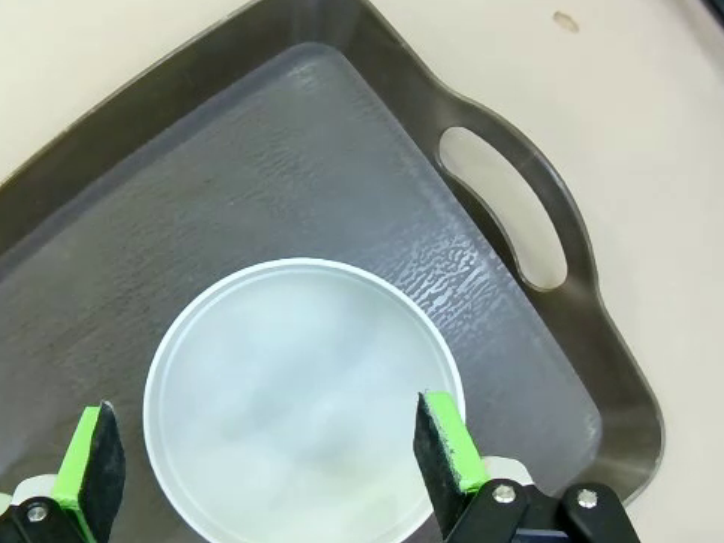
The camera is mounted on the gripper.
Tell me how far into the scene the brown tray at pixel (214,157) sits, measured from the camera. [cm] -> 24.6
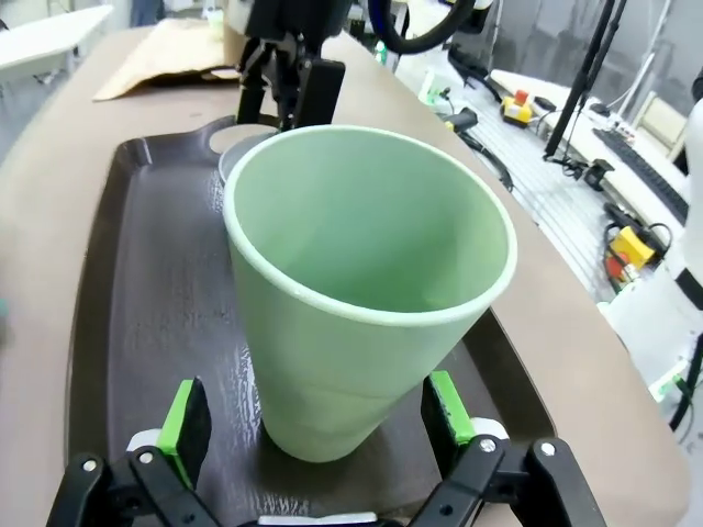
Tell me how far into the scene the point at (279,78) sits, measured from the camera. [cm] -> 28.6
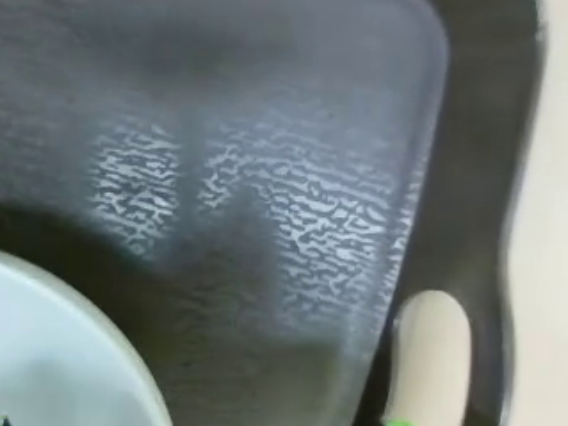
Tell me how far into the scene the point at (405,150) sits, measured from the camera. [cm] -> 18.5
